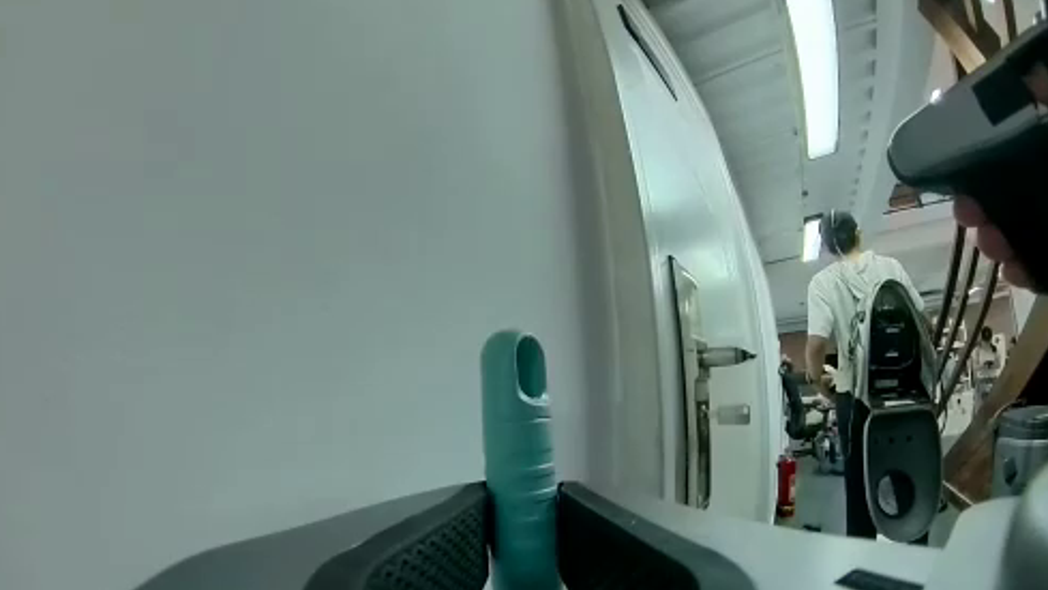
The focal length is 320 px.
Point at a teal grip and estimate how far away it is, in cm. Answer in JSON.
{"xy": [517, 449], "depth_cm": 9.2}
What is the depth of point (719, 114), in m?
1.711
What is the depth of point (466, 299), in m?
0.143
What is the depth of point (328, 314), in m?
0.099
